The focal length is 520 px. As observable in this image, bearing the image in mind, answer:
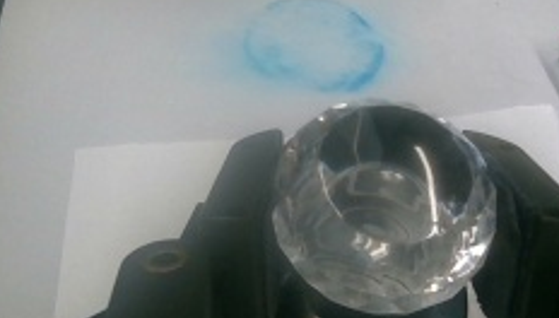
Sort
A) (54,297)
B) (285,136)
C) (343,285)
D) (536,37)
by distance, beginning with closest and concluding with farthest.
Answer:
(343,285) < (54,297) < (285,136) < (536,37)

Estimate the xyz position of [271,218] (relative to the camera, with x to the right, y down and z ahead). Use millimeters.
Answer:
(-1, 8, 72)

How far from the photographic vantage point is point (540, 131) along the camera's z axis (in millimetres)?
159

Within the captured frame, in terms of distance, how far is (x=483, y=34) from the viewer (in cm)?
18.4

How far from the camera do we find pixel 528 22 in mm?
187

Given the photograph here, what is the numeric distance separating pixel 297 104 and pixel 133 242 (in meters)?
0.064

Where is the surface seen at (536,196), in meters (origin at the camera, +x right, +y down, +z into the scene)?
(0.037, 0.005, 0.072)

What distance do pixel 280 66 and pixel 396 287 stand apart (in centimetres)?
11.9

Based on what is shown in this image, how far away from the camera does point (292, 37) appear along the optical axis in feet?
0.600

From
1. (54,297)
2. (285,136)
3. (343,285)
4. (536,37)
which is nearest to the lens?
(343,285)

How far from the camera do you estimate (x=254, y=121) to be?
16.2cm

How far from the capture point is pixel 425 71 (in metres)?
0.174

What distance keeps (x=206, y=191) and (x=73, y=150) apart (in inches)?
1.64

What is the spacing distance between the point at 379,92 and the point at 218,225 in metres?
0.112

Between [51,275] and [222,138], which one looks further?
[222,138]

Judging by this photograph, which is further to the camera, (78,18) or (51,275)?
(78,18)

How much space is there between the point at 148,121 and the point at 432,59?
0.316 feet

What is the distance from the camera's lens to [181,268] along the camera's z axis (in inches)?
2.74

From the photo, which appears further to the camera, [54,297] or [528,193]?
[54,297]

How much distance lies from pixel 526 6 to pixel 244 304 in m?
0.174

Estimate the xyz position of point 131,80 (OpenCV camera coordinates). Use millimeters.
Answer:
(-47, -25, 172)

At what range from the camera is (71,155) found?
15.7 centimetres

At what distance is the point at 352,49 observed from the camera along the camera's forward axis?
0.179 meters
